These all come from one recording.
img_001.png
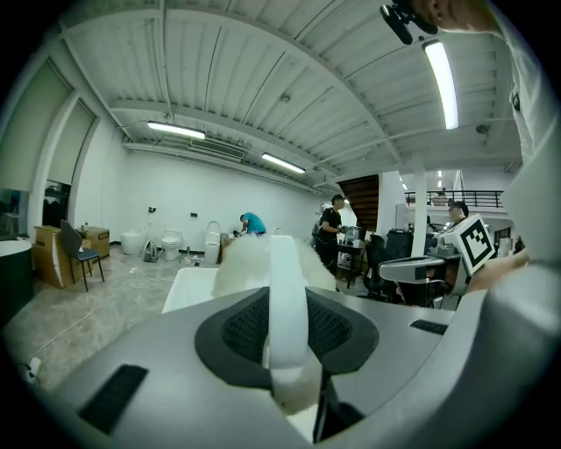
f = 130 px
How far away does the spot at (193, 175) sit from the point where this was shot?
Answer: 300 cm.
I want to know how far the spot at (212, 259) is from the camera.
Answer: 275 cm.
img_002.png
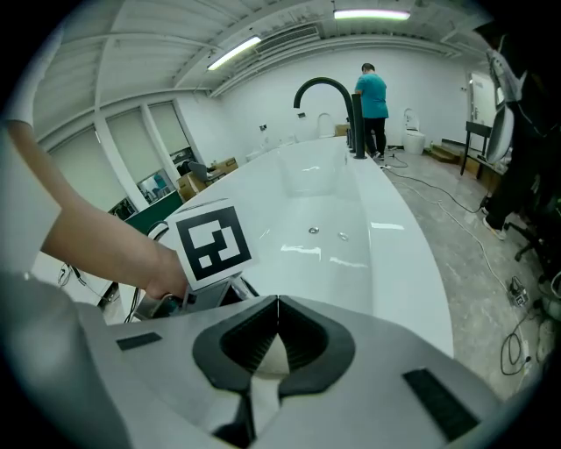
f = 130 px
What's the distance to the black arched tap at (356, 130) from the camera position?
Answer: 30 cm.
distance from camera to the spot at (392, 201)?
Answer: 16 cm.
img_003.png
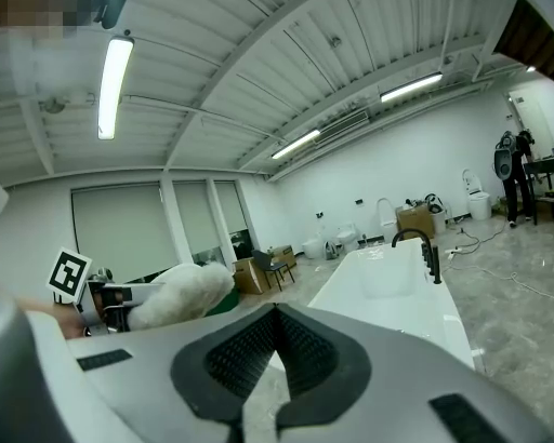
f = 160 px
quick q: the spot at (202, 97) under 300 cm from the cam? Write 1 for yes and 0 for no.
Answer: 1
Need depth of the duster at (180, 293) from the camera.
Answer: 19 cm.
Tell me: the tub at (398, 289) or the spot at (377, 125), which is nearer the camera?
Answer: The tub at (398, 289).
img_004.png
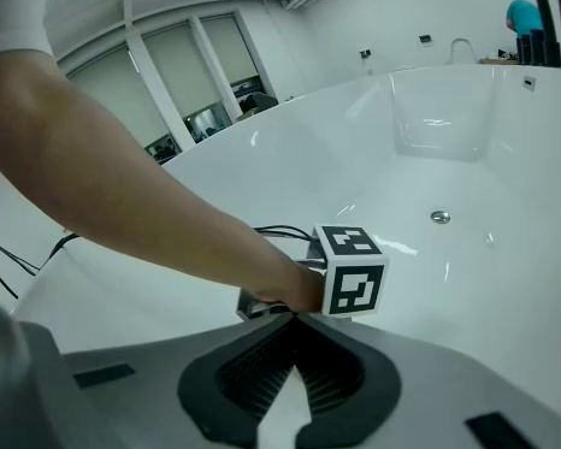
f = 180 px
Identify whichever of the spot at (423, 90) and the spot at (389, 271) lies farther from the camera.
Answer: The spot at (423, 90).
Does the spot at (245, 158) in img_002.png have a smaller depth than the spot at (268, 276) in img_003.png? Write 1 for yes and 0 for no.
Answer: 0
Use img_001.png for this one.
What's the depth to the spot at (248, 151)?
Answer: 288 cm.
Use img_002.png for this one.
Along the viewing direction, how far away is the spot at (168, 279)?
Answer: 10 cm.
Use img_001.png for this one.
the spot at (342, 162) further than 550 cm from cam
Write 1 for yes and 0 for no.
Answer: 0
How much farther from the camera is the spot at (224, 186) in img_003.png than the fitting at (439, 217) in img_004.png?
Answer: 334 cm.
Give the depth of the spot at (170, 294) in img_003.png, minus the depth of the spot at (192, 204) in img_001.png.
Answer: -284 cm.
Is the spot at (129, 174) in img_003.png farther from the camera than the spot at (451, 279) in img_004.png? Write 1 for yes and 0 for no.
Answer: 1
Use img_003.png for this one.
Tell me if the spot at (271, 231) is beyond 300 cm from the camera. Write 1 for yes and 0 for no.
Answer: 1
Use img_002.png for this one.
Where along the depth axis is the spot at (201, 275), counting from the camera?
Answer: 9 cm.
